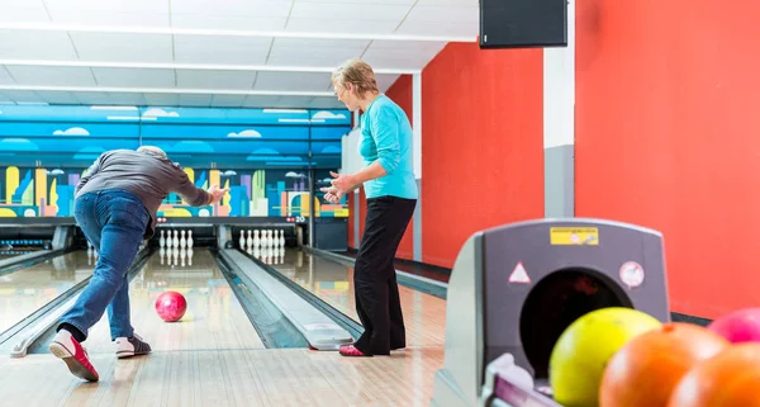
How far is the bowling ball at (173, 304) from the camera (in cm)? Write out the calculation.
Edge pixels: (154, 306), (187, 306)
Physical span ≈ 16.4 cm
Span in the image = 187 - 154 = 33 px
Focal length ≈ 820 px
Distance = focal length * physical span / span in the image = 820 * 16.4 / 33 = 407.5 cm
